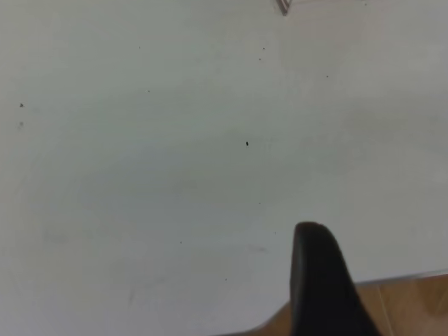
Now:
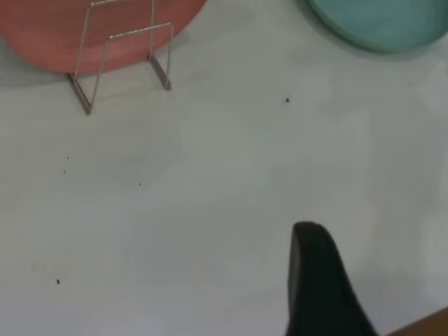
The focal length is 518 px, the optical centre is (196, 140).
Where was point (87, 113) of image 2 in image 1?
[285, 14]
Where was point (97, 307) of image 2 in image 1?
[278, 171]
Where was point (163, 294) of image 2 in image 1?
[340, 171]
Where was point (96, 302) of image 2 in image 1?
[278, 166]
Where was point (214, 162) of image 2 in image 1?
[403, 66]
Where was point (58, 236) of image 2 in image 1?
[249, 110]
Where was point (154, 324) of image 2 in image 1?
[329, 194]
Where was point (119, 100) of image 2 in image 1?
[314, 5]
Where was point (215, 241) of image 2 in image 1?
[397, 135]
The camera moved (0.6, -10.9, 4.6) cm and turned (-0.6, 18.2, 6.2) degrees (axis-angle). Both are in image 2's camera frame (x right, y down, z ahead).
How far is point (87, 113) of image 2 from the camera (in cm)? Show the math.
In image 1: (285, 14)
Lens distortion: small
Corrected for the turn = (285, 14) rotated by (0.6, -18.2, -6.2) degrees = (105, 8)
Parallax in y = 8 − 113 = -105 px
Pixels from centre = 8 − 140 = -132 px
Depth = (focal length × move down − pixels from centre × move ahead) ÷ parallax = (518 × (-10.9) − (-132) × 4.6) ÷ (-105) = (-5646.2 − (-607.2)) ÷ (-105) = -5039 ÷ (-105) = 48.0 cm
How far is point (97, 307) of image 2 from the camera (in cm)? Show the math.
In image 1: (278, 171)
Lens distortion: small
Corrected for the turn = (278, 171) rotated by (0.6, -18.2, -6.2) degrees = (115, 165)
Parallax in y = 165 − 307 = -142 px
Pixels from centre = 165 − 140 = 25 px
Depth = (focal length × move down − pixels from centre × move ahead) ÷ parallax = (518 × (-10.9) − 25 × 4.6) ÷ (-142) = (-5646.2 − 115) ÷ (-142) = -5761.2 ÷ (-142) = 40.6 cm
